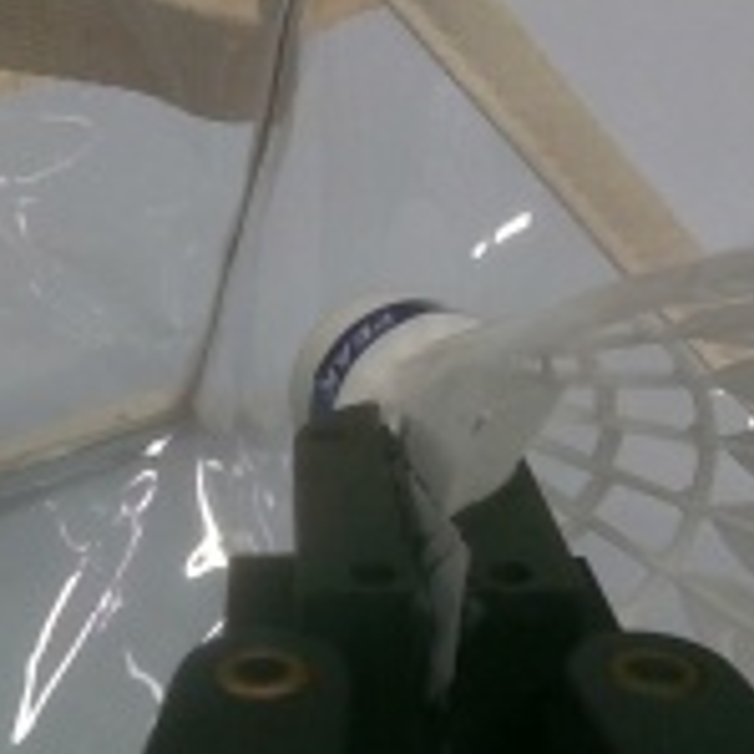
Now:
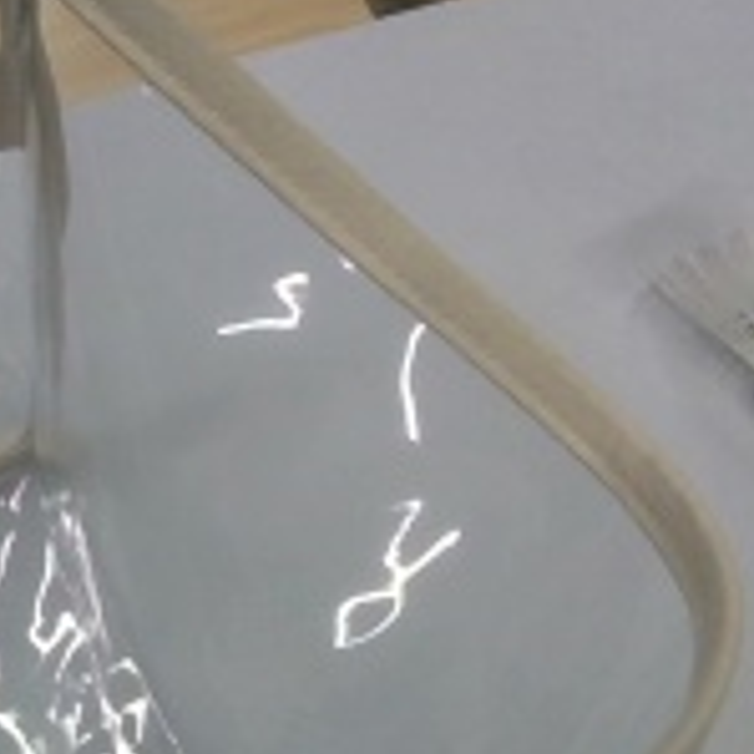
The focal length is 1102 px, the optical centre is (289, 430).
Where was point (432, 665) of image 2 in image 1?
hidden
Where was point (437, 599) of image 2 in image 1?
hidden
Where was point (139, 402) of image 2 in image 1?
[289, 367]
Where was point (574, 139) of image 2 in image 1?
[750, 113]
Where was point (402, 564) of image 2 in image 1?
hidden
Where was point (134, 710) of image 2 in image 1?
hidden
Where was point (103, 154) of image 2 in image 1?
hidden
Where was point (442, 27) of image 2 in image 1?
out of view
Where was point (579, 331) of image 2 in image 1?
hidden
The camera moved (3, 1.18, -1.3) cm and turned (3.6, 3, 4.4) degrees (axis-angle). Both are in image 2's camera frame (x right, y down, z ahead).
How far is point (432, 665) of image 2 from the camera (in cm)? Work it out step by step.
Same point in image 1: hidden, so can't triangulate
Depth ≈ 33.6 cm
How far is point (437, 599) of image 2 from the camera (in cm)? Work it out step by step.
Same point in image 1: hidden, so can't triangulate
Depth ≈ 34.7 cm
